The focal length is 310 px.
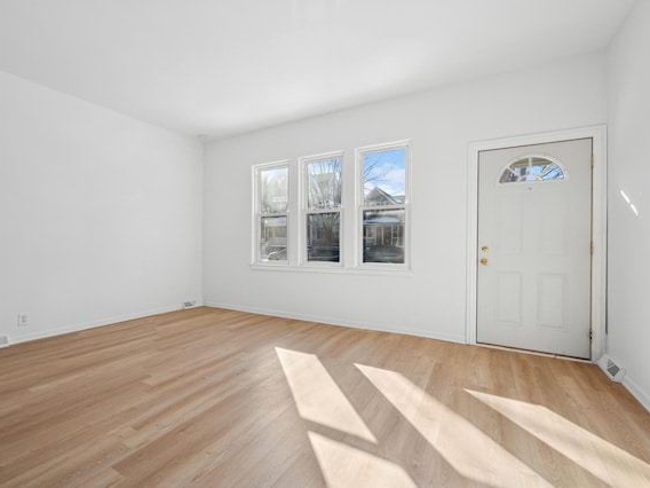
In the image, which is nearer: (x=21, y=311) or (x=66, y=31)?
(x=66, y=31)

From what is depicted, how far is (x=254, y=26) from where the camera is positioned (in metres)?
2.72

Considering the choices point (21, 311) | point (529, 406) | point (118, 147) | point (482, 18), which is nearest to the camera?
point (529, 406)

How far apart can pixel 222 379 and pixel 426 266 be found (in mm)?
2616

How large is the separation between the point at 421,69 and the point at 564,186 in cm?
190

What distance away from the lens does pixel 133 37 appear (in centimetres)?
282

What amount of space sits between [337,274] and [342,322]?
679 millimetres

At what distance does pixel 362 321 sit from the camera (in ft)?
14.1

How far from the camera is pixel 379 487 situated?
1472mm

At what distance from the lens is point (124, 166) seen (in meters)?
4.53

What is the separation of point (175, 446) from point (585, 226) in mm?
3929

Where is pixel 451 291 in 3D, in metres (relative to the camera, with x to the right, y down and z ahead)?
(1.48, 0.56, 3.76)

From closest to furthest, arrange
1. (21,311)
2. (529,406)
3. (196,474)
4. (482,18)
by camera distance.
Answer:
(196,474), (529,406), (482,18), (21,311)

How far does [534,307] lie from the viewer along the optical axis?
3.39 m

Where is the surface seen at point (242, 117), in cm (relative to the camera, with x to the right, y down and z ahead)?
(-125, -189, 464)

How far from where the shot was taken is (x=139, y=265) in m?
4.74

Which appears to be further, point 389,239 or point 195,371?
point 389,239

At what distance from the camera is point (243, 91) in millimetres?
3850

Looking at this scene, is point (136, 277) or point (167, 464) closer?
point (167, 464)

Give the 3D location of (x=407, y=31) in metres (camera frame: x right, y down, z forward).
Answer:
(0.73, -1.89, 2.82)

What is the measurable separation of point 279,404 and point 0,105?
4376mm

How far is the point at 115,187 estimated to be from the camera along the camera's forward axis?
174 inches

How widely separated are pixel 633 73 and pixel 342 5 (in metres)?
2.37
